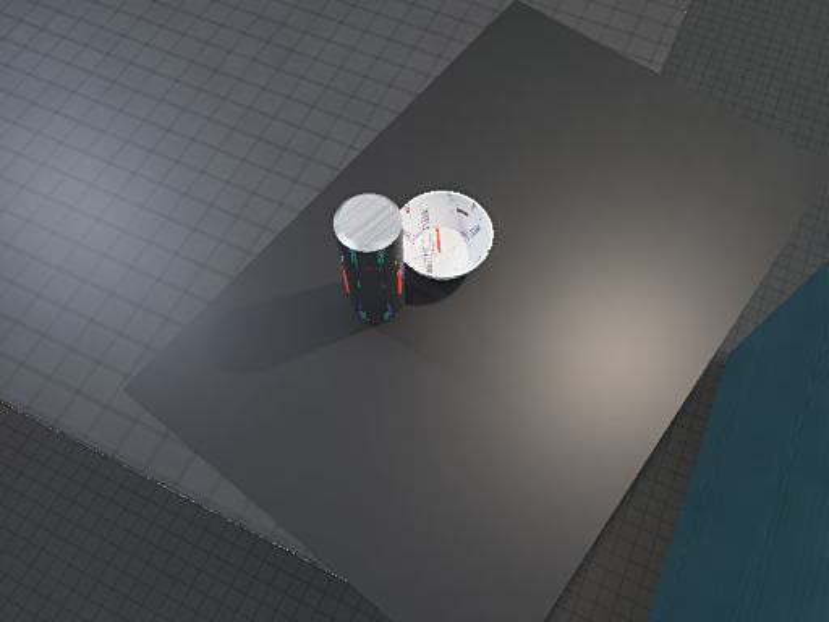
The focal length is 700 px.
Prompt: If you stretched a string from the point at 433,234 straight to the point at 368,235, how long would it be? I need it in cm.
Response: 16 cm

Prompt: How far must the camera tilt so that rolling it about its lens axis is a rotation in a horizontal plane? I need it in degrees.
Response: 26 deg

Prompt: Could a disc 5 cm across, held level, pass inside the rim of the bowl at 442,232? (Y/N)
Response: Y

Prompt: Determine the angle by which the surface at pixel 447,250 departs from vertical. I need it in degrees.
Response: 90 deg

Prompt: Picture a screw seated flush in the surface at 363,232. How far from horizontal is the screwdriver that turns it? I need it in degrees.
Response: 90 deg

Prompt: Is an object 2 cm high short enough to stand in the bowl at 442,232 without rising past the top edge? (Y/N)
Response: Y

